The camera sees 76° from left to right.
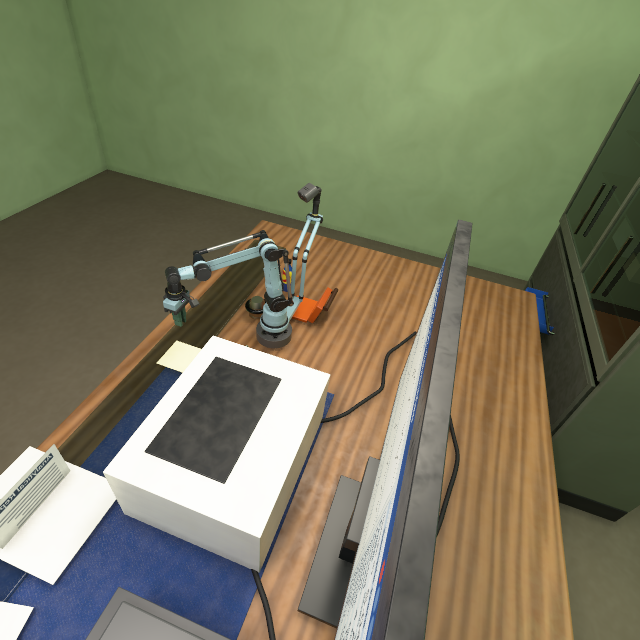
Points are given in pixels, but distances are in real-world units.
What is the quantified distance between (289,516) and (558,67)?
10.661 feet

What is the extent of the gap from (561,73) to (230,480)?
129.79 inches

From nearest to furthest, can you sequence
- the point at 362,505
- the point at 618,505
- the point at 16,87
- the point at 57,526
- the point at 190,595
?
the point at 362,505, the point at 190,595, the point at 57,526, the point at 618,505, the point at 16,87

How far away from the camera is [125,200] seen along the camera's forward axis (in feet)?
13.39

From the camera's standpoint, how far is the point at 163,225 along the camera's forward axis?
3.81 m

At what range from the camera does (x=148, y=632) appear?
847 millimetres

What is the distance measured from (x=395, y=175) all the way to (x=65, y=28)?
10.560 ft

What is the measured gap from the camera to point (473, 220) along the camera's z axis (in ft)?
11.75

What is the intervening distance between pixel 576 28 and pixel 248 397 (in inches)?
123.14

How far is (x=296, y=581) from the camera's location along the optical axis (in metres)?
1.13

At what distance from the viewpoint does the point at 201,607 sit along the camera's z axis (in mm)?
1059

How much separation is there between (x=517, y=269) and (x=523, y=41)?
1776 mm

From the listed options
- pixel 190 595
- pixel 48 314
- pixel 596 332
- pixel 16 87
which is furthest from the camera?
pixel 16 87

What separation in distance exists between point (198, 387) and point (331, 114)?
294.0 cm

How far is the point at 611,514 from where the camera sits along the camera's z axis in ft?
6.88

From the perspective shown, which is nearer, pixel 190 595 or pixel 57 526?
pixel 190 595

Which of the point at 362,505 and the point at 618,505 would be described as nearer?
the point at 362,505

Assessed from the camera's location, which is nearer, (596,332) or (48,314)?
(596,332)

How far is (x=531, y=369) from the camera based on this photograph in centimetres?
185.1

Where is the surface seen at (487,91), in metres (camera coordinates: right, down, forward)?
(1.222, -1.667, 2.973)

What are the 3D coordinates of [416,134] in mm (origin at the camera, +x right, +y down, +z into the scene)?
(783, -1504, 3305)

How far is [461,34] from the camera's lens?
282.1 centimetres

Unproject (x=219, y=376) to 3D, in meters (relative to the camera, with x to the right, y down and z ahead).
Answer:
(-0.321, 0.180, 1.301)
